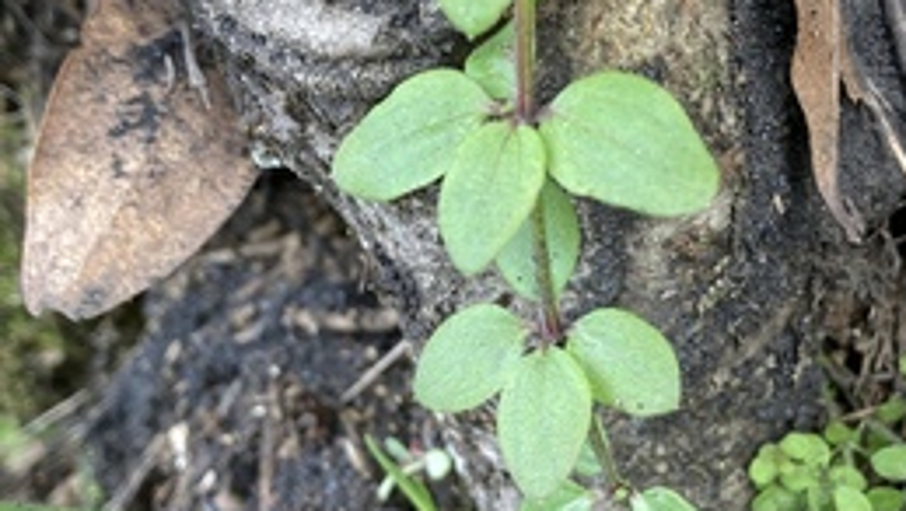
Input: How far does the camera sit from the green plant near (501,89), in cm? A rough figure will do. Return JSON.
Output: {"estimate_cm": 25}
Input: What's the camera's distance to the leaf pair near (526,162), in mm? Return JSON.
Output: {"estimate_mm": 240}
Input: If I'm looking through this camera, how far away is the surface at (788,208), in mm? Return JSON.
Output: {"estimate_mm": 287}
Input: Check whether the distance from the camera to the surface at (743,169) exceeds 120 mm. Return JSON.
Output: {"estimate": true}
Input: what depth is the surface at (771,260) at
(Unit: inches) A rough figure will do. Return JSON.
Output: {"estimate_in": 11}
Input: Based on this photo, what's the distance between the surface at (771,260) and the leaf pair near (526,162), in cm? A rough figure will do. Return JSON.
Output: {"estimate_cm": 5}
